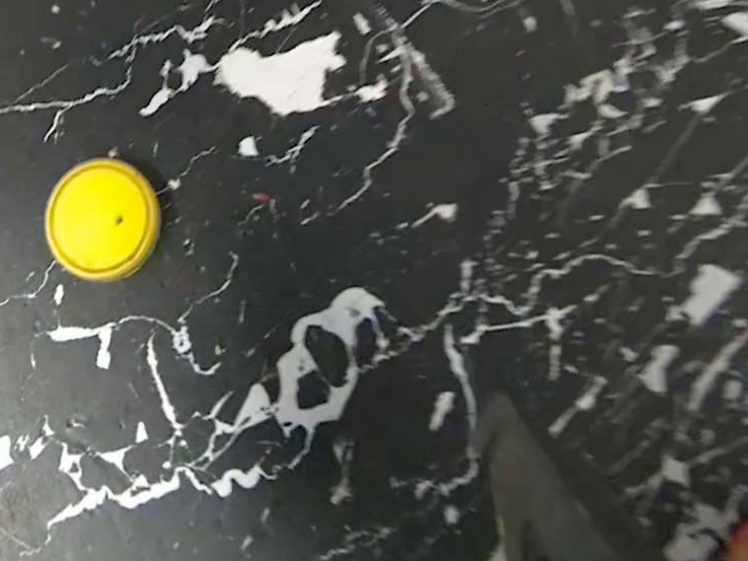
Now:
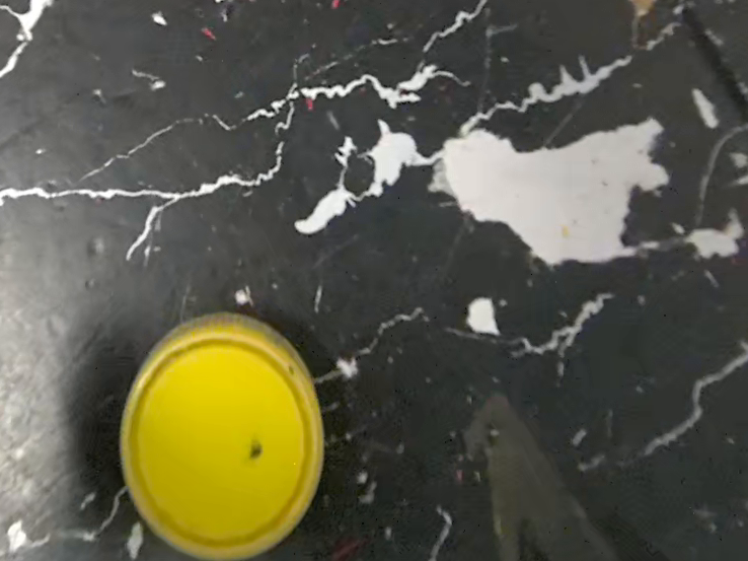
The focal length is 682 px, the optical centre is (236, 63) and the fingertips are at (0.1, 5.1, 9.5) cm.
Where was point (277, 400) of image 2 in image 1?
[130, 193]
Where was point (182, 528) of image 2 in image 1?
[82, 265]
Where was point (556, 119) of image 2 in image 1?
[282, 38]
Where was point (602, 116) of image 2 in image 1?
[307, 33]
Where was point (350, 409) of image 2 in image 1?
[177, 205]
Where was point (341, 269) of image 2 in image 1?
[167, 131]
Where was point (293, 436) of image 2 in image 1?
[139, 210]
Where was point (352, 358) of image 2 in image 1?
[177, 178]
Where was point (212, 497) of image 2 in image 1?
[96, 246]
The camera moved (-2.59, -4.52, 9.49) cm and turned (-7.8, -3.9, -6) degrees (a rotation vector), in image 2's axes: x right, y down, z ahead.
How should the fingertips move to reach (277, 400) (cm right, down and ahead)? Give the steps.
Match in image 1: (130, 193)
Lens distortion: small
With the camera's turn undone = (130, 193) rotated by (7.8, 3.9, 6) degrees = (170, 89)
Disparity in y = 89 - 400 = -311 px
Pixels from centre = 89 - 63 = 26 px
Depth = (focal length * move down - pixels from centre * move ahead) / disparity = (682 * (-4.52) - 26 * 9.49) / (-311) = (-3082.64 - 246.74) / (-311) = -3329.38 / (-311) = 10.7 cm
Right of the camera ~ 0.7 cm
Down from the camera ~ 4.9 cm
Offset = (right, down, depth) - fingertips = (0.7, 4.9, 10.7) - (0.1, 5.1, 9.5) = (0.6, -0.2, 1.2) cm
Between the fingers? maybe
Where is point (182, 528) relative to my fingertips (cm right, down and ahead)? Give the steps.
Match in image 1: (82, 265)
Lens distortion: small
With the camera's turn undone = (82, 265) rotated by (7.8, 3.9, 6) degrees = (119, 152)
Disparity in y = 152 - 528 = -376 px
Pixels from centre = 152 - 63 = 89 px
Depth = (focal length * move down - pixels from centre * move ahead) / disparity = (682 * (-4.52) - 89 * 9.49) / (-376) = (-3082.64 - 844.61) / (-376) = -3927.25 / (-376) = 10.4 cm
Right of the camera ~ -0.8 cm
Down from the camera ~ 6.6 cm
Offset = (right, down, depth) - fingertips = (-0.8, 6.6, 10.4) - (0.1, 5.1, 9.5) = (-0.9, 1.5, 0.9) cm
Between the fingers? maybe
